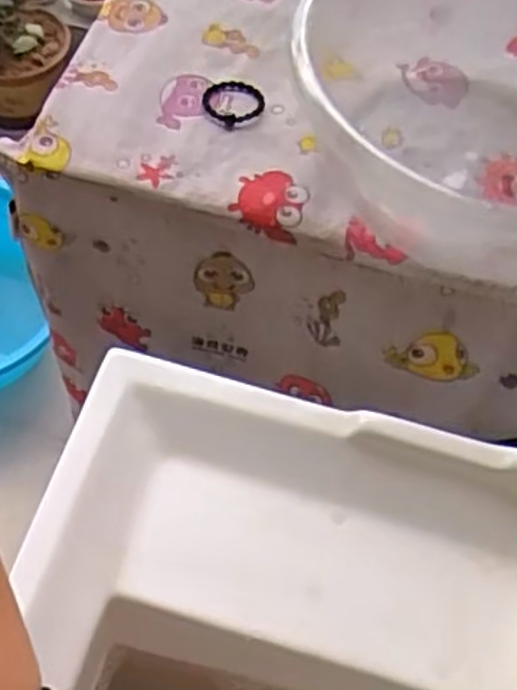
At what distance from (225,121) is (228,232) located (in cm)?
10.7

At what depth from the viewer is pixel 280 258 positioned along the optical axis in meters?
0.650

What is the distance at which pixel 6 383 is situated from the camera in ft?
4.559

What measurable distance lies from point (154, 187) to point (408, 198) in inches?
8.07

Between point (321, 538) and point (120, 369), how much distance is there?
19.1cm

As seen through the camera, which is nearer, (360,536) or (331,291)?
(360,536)

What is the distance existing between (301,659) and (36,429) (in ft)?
3.252

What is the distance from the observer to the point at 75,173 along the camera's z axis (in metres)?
0.647

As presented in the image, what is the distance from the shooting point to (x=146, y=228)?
2.192 ft

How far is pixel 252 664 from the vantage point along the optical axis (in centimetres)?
56.3

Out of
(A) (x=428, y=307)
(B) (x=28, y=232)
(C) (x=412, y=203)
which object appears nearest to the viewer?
(C) (x=412, y=203)

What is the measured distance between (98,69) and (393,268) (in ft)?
1.010

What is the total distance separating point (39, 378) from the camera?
143.7cm

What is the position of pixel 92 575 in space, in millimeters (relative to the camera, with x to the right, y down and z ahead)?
(-114, 158, 567)

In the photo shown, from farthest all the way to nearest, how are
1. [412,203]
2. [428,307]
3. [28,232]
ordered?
[28,232], [428,307], [412,203]

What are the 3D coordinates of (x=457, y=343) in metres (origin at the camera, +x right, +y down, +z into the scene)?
(0.154, -0.002, 0.657)

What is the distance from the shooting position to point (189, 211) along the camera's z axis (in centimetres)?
64.1

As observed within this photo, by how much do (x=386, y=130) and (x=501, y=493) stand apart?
30.8cm

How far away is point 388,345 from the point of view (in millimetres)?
676

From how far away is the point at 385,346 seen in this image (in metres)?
0.678

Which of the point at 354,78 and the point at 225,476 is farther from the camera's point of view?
the point at 354,78

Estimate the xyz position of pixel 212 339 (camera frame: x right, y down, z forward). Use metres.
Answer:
(-0.042, -0.006, 0.752)

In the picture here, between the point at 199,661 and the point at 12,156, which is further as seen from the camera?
the point at 12,156
